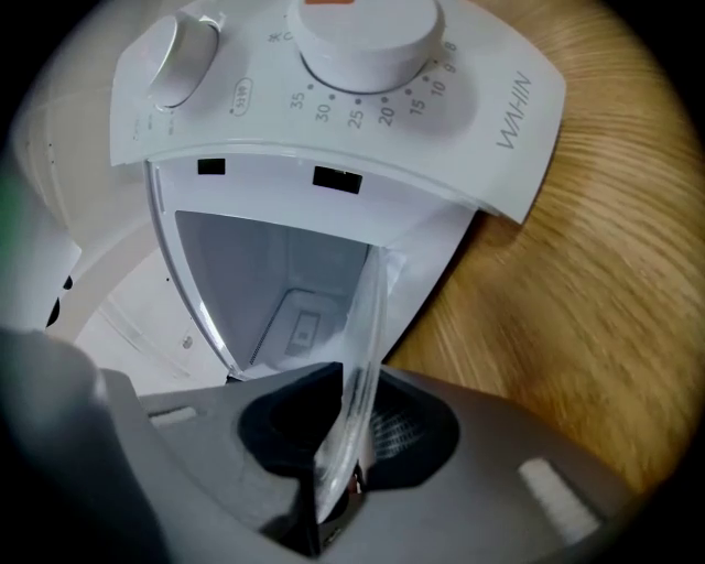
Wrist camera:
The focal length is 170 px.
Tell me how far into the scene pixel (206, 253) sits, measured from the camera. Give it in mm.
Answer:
I'd say 129 mm.
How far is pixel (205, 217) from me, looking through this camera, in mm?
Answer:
About 115 mm.
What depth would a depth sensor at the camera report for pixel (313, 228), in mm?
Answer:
About 90 mm.
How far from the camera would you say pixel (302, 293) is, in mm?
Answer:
Around 430 mm.
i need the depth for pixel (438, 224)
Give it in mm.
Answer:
I'd say 84 mm.
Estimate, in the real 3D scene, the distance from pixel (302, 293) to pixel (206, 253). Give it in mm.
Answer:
approx 307 mm
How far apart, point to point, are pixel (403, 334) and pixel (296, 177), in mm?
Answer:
Best guess: 171 mm.
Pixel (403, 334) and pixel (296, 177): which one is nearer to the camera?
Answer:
Pixel (296, 177).
